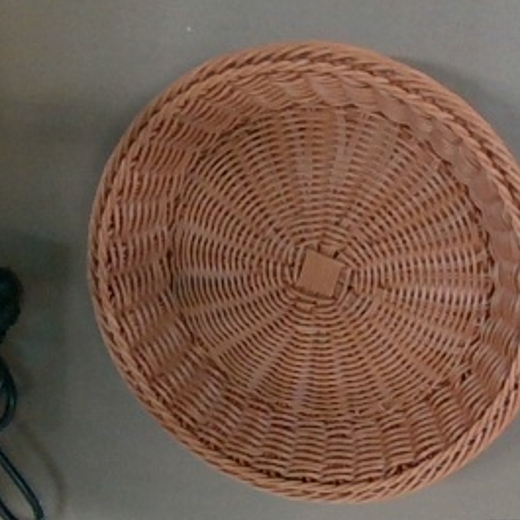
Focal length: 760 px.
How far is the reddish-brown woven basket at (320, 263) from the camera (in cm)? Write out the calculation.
Physical span ≈ 29.0 cm
Opposite edges: (321, 44), (321, 499)
Span in the image = 499 − 44 = 455 px
Distance from the camera = focal length × physical span / span in the image = 760 × 29.0 / 455 = 48.4 cm
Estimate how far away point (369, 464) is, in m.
0.508
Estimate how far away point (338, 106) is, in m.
0.475
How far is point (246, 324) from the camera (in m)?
0.523
